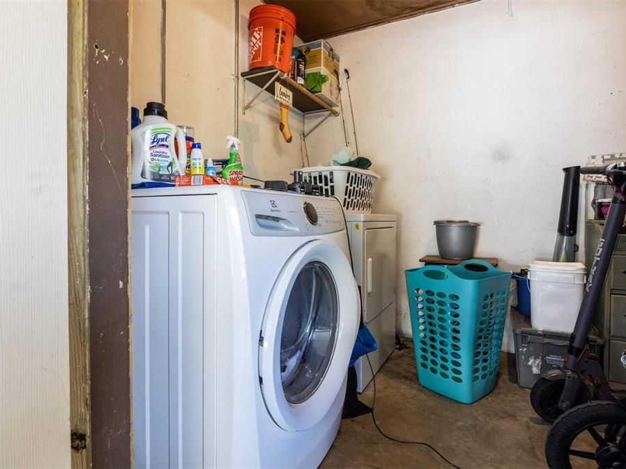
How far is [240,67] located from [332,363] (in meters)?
1.68

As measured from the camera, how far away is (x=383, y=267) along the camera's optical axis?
1.93 meters

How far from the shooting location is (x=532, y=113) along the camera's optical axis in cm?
206

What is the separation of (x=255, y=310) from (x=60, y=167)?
1.68 feet

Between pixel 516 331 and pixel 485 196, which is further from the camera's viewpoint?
pixel 485 196

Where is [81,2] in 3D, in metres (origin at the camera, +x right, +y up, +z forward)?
(-0.33, 0.33, 0.46)

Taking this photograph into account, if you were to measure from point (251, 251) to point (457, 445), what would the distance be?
48.1 inches

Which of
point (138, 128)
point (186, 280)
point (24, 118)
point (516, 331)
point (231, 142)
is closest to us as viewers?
point (24, 118)

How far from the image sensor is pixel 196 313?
85 centimetres

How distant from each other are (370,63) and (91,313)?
254 centimetres

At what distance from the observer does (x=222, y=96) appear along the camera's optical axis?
179 cm

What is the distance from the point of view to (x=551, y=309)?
166 cm

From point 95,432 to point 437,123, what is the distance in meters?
2.42

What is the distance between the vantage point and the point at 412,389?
1755mm

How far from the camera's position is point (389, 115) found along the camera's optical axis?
7.95ft

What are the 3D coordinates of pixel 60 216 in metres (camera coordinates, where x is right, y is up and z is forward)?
(-0.34, 0.02, 0.44)

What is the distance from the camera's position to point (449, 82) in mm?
2245

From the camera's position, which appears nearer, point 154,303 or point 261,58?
point 154,303

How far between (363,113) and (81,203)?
2335 millimetres

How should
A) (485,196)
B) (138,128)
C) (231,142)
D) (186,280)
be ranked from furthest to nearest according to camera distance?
1. (485,196)
2. (231,142)
3. (138,128)
4. (186,280)

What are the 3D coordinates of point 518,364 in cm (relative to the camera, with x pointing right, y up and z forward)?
(112, -71, 176)

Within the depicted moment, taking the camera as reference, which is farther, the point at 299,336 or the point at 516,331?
the point at 516,331

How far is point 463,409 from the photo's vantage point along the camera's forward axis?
5.16ft
